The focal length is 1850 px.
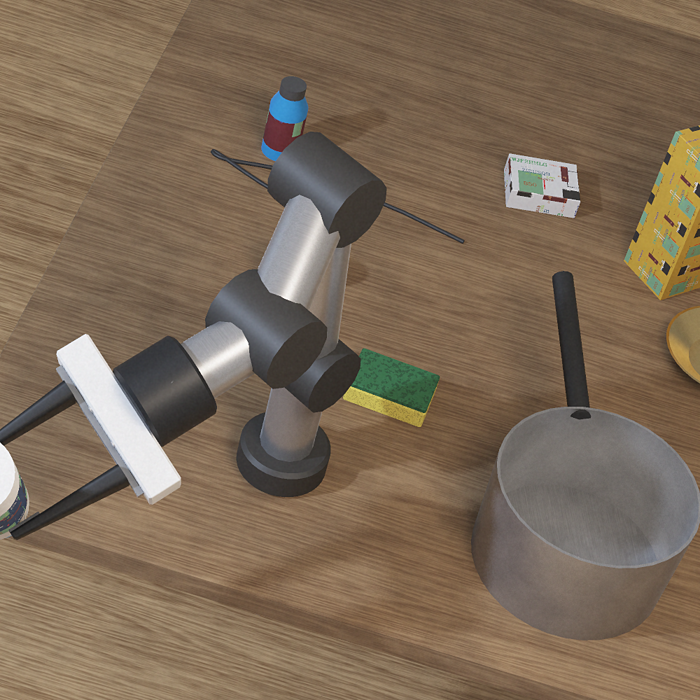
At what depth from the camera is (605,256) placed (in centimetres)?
217.1

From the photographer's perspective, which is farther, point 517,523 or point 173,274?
point 173,274

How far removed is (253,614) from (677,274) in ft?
3.308

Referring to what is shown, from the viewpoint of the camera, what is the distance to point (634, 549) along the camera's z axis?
1848 mm

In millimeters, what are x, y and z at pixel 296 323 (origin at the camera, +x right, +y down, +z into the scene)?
(-43, -21, 1486)

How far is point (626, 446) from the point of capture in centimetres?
183.4

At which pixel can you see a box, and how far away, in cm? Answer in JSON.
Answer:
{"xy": [541, 185], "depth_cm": 219.7}

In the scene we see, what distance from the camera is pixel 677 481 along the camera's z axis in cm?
180.0

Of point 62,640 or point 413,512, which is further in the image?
point 62,640

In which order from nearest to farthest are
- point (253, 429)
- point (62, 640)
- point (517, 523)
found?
1. point (517, 523)
2. point (253, 429)
3. point (62, 640)

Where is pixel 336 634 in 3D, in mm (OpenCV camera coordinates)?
(-13, 267, 1735)

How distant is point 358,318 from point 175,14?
2.022 meters

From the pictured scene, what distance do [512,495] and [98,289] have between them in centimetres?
49.1

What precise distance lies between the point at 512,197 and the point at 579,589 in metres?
0.631

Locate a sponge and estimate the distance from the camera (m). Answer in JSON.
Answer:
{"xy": [393, 388], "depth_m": 1.907}

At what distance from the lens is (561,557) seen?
66.18 inches

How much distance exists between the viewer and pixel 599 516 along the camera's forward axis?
187.0 centimetres

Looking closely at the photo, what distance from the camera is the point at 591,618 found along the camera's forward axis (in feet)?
5.683

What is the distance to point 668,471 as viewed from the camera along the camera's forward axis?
1.809 metres
